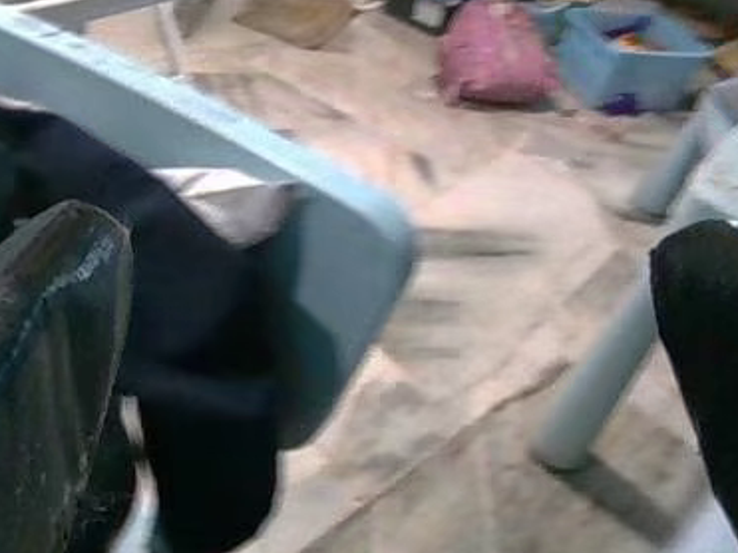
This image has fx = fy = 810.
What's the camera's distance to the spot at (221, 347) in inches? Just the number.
14.1
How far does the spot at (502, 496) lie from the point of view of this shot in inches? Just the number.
41.4
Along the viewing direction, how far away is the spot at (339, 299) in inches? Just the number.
16.1
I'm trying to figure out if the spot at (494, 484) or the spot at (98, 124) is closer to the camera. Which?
spot at (98, 124)
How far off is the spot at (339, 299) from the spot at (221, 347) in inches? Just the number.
2.9
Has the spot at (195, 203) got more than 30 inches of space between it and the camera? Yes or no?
no
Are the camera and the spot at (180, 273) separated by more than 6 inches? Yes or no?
yes
